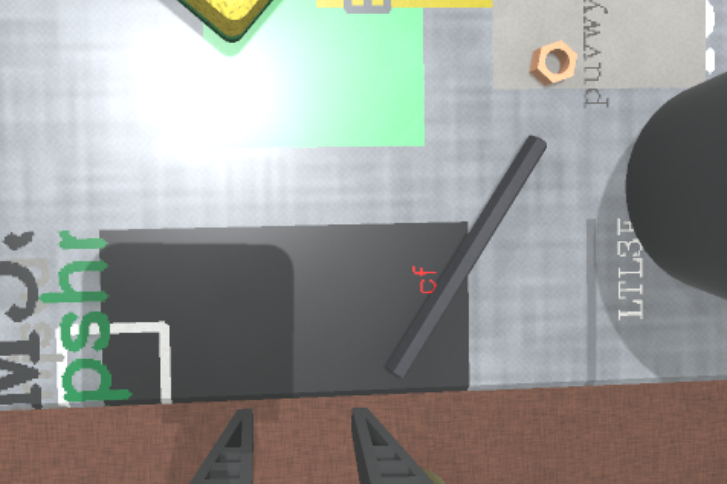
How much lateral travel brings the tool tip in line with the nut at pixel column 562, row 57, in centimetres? Right: 6.8 cm
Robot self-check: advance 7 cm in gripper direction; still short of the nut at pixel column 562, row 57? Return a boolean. False
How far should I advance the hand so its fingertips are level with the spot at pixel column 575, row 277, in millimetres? 19 mm
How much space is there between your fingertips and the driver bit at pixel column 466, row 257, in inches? 2.3 in
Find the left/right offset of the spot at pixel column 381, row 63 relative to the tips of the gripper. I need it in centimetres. Right: 2.1 cm
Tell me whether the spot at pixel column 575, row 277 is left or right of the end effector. Right
